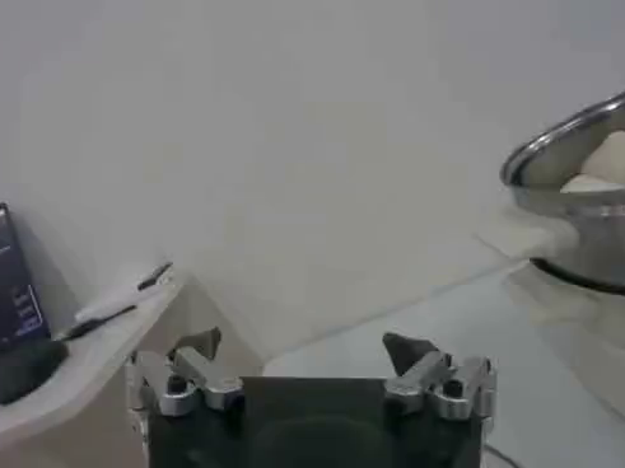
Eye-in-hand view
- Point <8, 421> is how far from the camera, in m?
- I'd say 0.417 m.
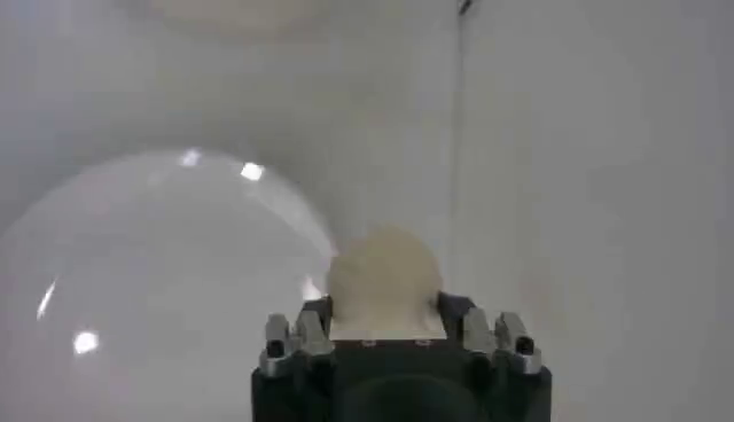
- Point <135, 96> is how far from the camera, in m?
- I'd say 0.338 m.
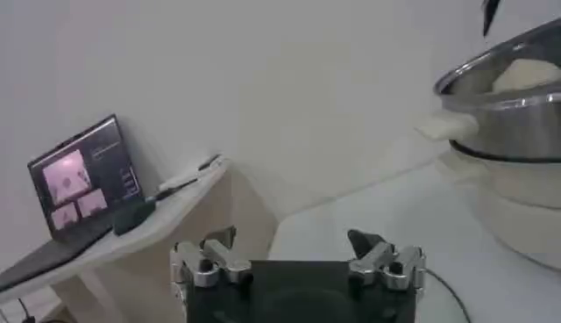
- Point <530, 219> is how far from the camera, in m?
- I'd say 0.310 m.
